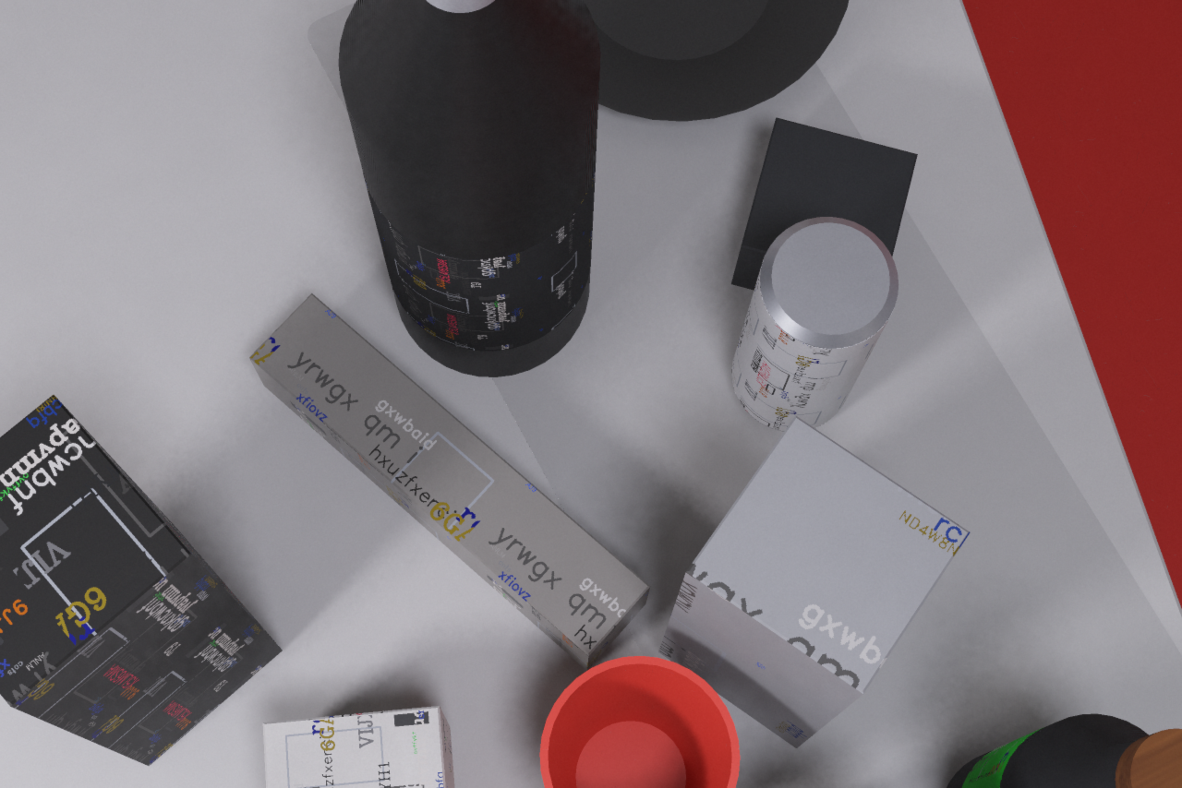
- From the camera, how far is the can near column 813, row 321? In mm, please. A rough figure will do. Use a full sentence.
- In camera coordinates, the can near column 813, row 321 has a depth of 734 mm.
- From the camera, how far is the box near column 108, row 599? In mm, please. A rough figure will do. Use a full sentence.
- In camera coordinates, the box near column 108, row 599 has a depth of 618 mm.
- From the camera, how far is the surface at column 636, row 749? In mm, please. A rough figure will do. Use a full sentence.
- In camera coordinates, the surface at column 636, row 749 has a depth of 818 mm.
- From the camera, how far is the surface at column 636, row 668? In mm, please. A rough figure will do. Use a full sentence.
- In camera coordinates, the surface at column 636, row 668 has a depth of 740 mm.
